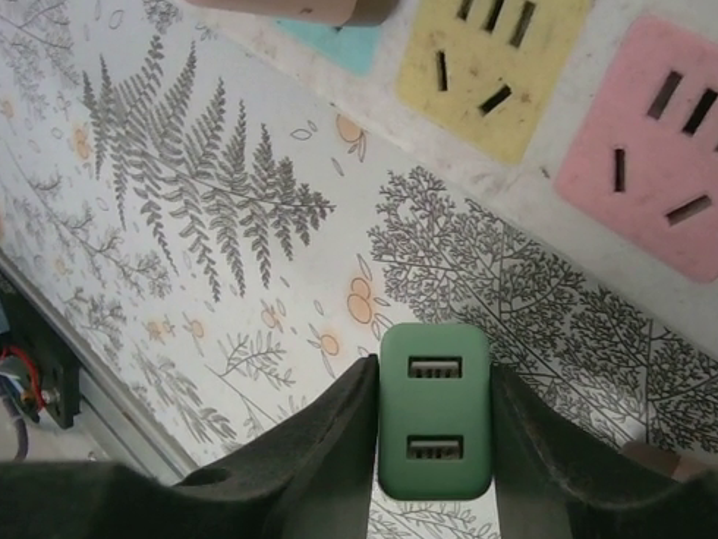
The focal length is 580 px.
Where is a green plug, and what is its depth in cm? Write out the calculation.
Position in the image: (434, 415)
Edges: (435, 325), (435, 498)
Apparent size = 498 − 325 = 173 px
Real size ≈ 3.8 cm
Distance from the camera = focal length × real size / apparent size = 580 × 3.8 / 173 = 12.7 cm
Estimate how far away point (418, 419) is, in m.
0.127
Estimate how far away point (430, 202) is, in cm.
16.6
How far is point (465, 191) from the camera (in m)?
0.122
